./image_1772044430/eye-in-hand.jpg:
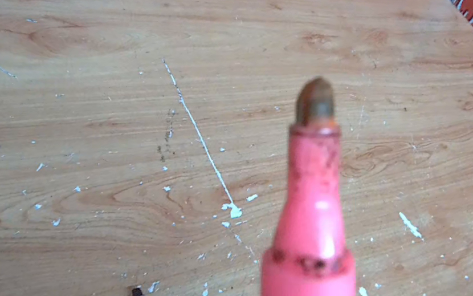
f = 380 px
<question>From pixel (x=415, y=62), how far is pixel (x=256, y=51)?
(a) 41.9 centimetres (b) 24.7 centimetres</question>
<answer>(b) 24.7 centimetres</answer>
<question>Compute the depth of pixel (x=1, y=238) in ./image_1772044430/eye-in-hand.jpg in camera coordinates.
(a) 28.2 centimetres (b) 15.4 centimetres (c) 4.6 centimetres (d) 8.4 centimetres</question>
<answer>(a) 28.2 centimetres</answer>
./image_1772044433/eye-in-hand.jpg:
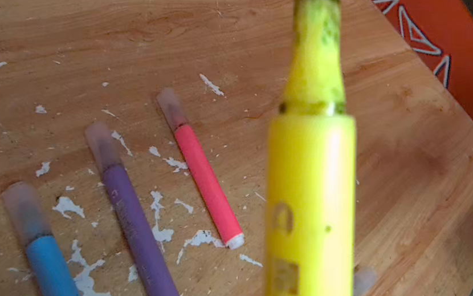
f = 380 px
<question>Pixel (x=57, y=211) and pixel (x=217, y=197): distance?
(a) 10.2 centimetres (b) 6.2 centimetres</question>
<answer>(a) 10.2 centimetres</answer>
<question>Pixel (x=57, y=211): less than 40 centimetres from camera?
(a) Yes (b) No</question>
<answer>(a) Yes</answer>
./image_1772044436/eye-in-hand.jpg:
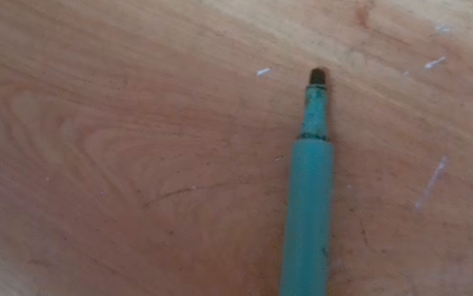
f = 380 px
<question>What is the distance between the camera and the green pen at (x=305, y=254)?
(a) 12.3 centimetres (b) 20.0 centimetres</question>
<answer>(a) 12.3 centimetres</answer>
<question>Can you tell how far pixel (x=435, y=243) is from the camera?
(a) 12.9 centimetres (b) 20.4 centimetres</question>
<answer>(a) 12.9 centimetres</answer>
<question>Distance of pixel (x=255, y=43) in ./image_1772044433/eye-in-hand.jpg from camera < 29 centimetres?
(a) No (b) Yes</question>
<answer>(a) No</answer>
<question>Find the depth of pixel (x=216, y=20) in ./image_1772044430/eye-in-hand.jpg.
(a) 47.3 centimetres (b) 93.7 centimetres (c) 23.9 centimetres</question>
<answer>(a) 47.3 centimetres</answer>
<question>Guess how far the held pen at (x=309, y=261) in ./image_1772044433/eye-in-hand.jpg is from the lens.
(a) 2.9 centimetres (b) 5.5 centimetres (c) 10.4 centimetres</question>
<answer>(b) 5.5 centimetres</answer>
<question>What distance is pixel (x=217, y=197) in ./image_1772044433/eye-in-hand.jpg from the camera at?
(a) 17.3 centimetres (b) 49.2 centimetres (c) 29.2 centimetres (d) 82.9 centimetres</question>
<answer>(c) 29.2 centimetres</answer>
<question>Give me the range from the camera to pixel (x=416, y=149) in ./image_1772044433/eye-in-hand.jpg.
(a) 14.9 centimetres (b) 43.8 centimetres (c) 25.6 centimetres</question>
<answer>(b) 43.8 centimetres</answer>
